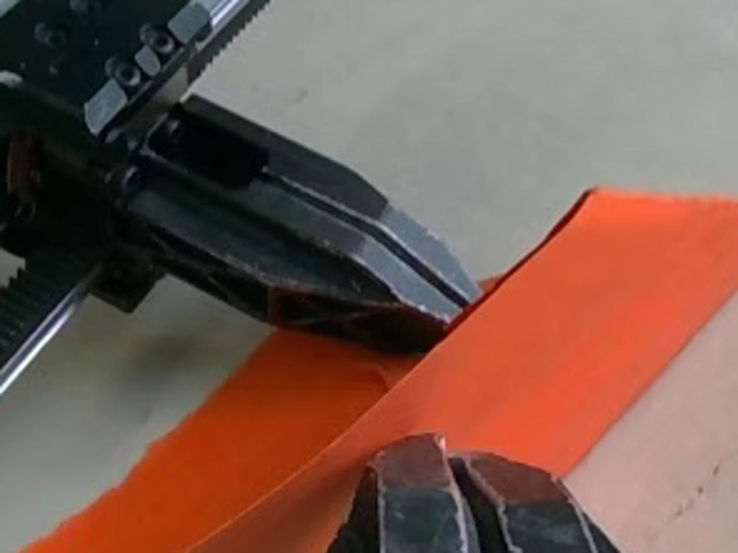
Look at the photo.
Input: depth from camera for the point at (451, 494)
[metres]
Output: I'd say 0.080m.
Input: Distance, the point at (391, 148) to the point at (451, 494) (metres)?
Output: Estimated: 0.163m.
Input: Answer this for the image: the point at (644, 106) closer to the camera than the point at (188, 36)? True or false?
Output: False
Input: Of the point at (226, 531) and the point at (106, 541), which lies nearer to the camera?
Output: the point at (226, 531)
